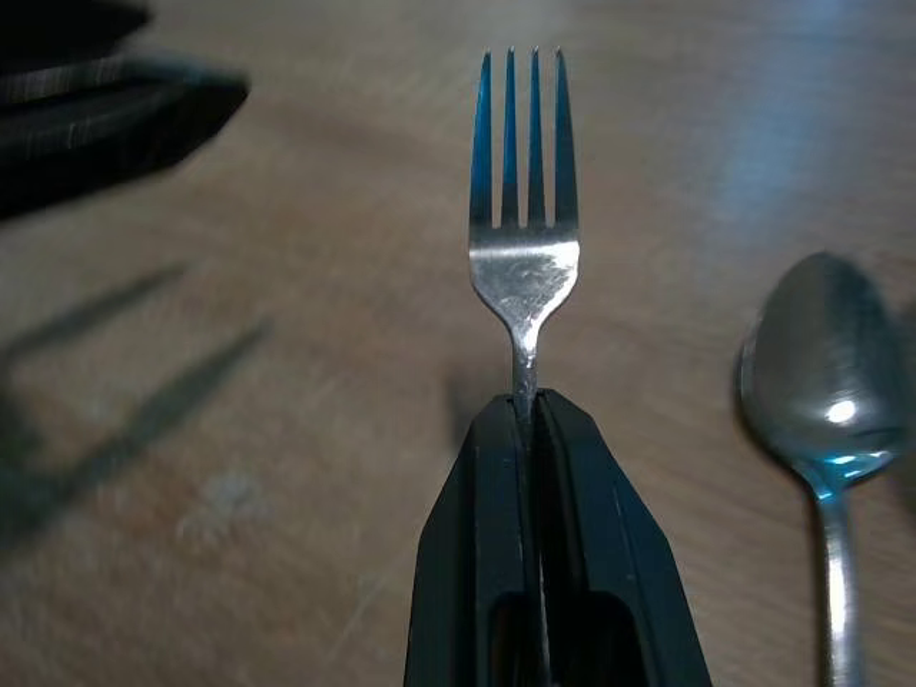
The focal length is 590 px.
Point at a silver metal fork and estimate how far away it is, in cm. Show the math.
Position in the image: (523, 265)
Endpoints: (470, 249), (578, 249)
Size in the image = 578 - 470 = 108 px
True size ~ 2.1 cm
Distance = focal length * true size / size in the image = 590 * 2.1 / 108 = 11.5 cm
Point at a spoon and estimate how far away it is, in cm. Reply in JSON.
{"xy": [822, 378], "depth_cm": 14.9}
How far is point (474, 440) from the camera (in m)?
0.09
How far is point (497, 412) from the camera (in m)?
0.10
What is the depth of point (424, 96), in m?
0.30
